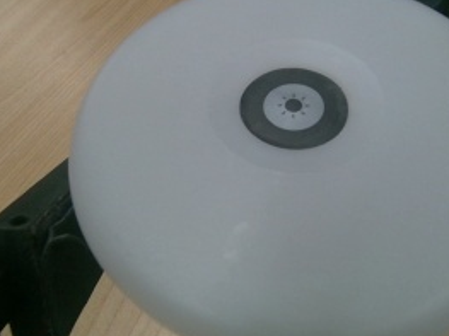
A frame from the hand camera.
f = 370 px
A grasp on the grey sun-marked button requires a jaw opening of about one centimetre.
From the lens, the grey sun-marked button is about seven centimetres away.
